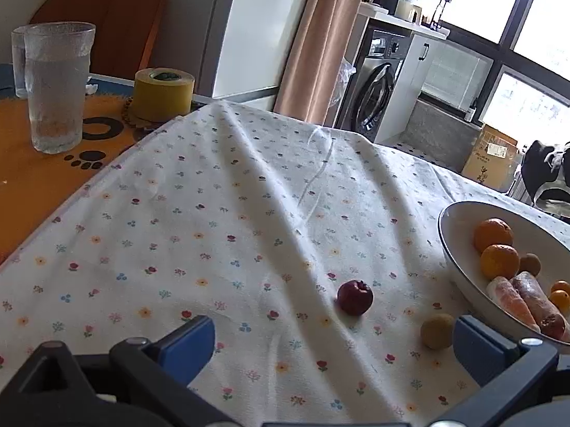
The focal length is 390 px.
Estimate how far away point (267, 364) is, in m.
0.210
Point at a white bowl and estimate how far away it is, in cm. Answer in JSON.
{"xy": [458, 220], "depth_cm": 37.0}
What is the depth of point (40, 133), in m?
0.284
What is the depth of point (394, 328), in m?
0.266
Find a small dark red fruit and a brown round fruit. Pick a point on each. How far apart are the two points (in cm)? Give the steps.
Small dark red fruit: pixel (355, 297), depth ≈ 25.9 cm
Brown round fruit: pixel (435, 332), depth ≈ 25.1 cm
Difference in the image plane ≈ 6.0 cm
Depth difference = 25.9 - 25.1 = 0.8 cm
Distance = √(difference in the image plane² + depth difference²) = √(6.0² + 0.8²) = 6.1 cm
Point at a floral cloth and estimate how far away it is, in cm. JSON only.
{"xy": [240, 216], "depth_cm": 31.4}
